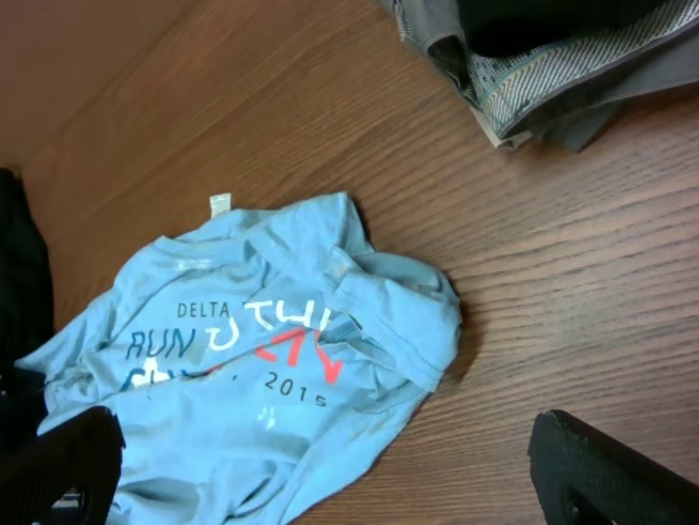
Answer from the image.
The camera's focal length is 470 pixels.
pixel 498,385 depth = 30.1 cm
pixel 178,368 depth (from camera) = 44.6 cm
depth of pixel 40,54 = 53.2 cm
excess range of pixel 172,88 relative to pixel 635,489 = 45.7 cm
